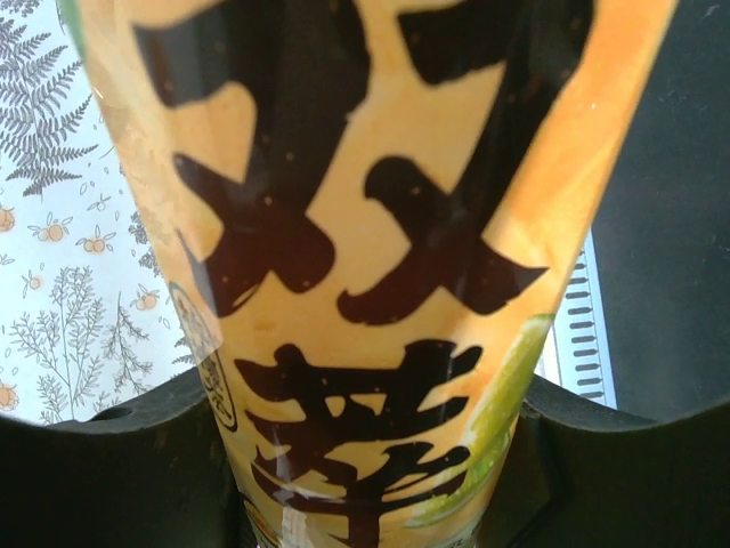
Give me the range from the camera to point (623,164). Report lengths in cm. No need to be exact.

Depth: 36 cm.

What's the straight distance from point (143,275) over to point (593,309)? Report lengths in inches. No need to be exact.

The distance is about 14 in.

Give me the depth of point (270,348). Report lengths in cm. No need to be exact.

It's about 6 cm away.

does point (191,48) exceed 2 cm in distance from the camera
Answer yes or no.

Yes.

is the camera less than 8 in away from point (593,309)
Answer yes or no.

No.

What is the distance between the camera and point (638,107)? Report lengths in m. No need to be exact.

I'd say 0.36 m.

